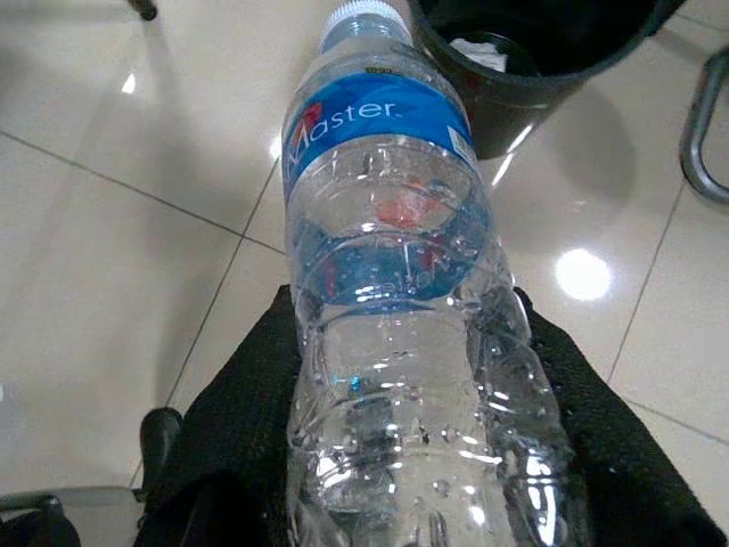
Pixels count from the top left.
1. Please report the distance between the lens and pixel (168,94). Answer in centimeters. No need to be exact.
70 centimeters or so.
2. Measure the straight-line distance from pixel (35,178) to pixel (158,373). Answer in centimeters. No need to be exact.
Roughly 36 centimeters.
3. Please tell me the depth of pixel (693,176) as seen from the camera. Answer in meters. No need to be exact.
Looks like 0.64 meters.
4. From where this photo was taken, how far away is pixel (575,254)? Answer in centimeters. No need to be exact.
It's roughly 66 centimeters from the lens.
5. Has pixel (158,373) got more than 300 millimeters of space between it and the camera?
yes
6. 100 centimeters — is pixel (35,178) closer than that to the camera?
yes
